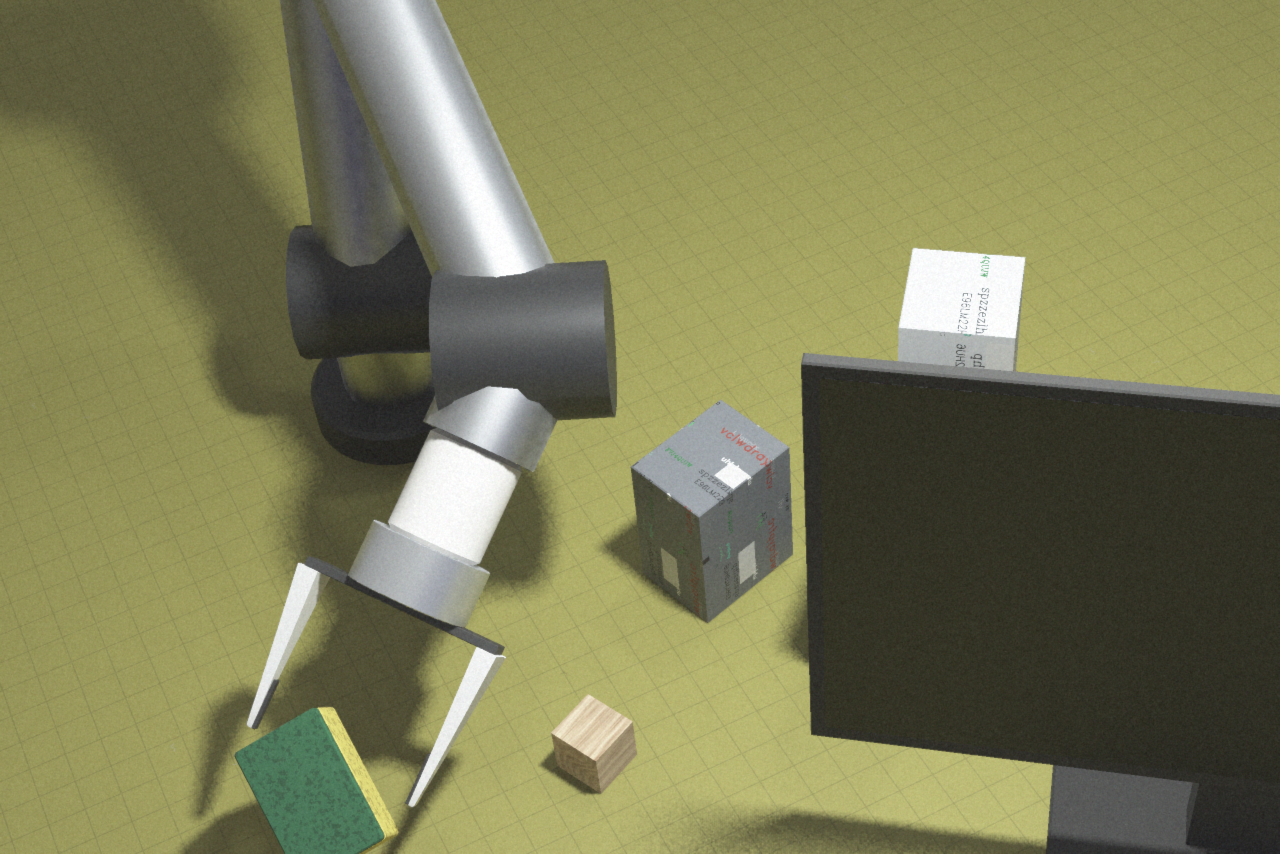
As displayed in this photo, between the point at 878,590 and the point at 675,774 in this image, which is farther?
the point at 675,774

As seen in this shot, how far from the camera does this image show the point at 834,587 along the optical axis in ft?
3.654

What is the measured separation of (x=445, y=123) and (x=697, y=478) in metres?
0.283

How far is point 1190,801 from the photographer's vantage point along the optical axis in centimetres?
123.8

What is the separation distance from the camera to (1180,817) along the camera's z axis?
1.256 metres

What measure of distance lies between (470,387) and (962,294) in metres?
0.330

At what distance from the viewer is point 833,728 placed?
1.212 meters

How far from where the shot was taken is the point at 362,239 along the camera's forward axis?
1423 millimetres

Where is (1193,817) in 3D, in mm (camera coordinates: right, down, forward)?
(332, 234, 1220)

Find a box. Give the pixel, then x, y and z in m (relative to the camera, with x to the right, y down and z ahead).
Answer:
(714, 509), at (0.049, 0.054, 1.327)

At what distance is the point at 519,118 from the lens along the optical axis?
1.801 meters

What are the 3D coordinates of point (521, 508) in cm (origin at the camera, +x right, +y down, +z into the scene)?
(-8.6, 5.9, 148.5)

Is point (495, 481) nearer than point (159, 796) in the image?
Yes

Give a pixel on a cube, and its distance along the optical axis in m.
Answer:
[594, 743], 1.294 m

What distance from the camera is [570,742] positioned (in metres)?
1.296

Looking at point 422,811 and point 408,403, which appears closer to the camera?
point 422,811

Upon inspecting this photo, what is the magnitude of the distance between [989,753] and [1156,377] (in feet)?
1.442

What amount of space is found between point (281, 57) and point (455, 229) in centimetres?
71.8

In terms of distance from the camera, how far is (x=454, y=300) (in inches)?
48.03
